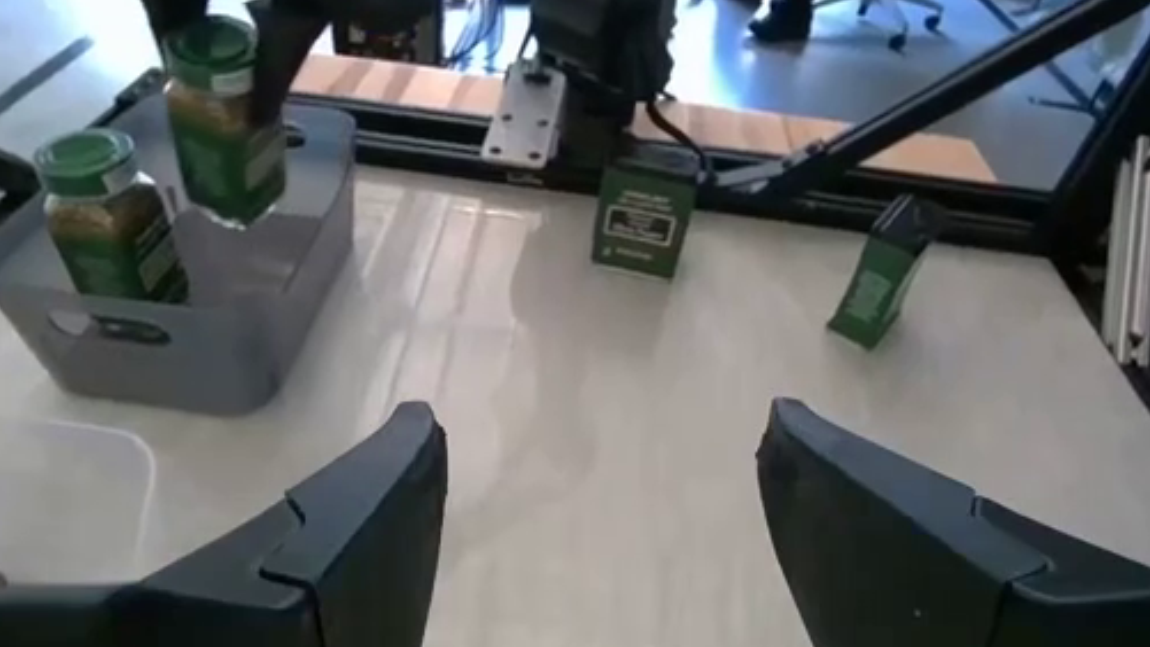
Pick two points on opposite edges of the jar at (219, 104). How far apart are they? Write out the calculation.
Physical size ≈ 10.7 cm
Opposite edges: (199, 20), (249, 221)
Size in pixels = √((249 - 199)² + (221 - 20)²) = 207 px
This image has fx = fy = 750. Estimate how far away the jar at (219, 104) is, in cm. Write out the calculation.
Depth = focal length · physical size / size in pixels = 750 · 10.7 / 207 = 38.8 cm
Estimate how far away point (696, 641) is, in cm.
31.6
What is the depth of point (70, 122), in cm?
216.2
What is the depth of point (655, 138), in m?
0.645
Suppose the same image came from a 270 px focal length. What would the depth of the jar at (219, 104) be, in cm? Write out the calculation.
Depth = focal length · physical size / size in pixels = 270 · 10.7 / 207 = 14.0 cm
